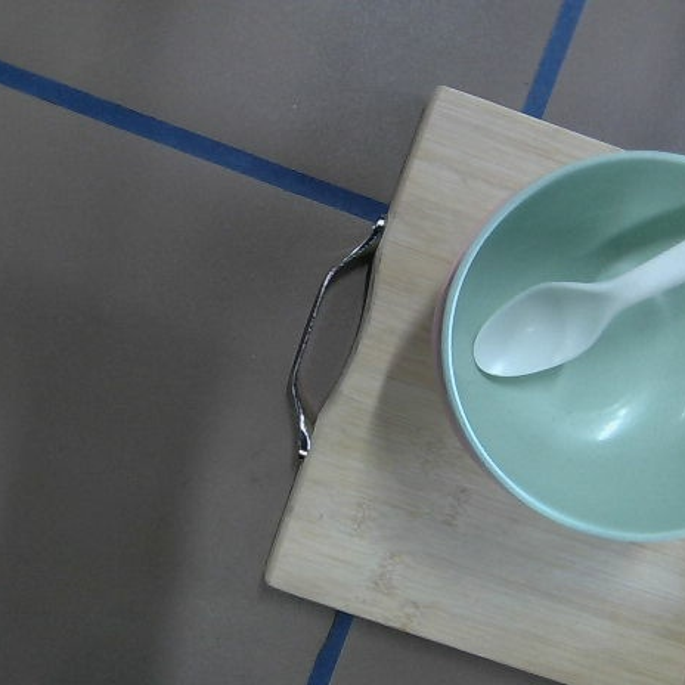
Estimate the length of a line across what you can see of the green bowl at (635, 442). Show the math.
Real size ≈ 13.1 cm
Edges: (601, 157), (601, 535)
Size in the image = 535 - 157 = 378 px
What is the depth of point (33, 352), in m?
0.314
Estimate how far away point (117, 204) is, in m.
0.312
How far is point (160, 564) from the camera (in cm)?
31.9
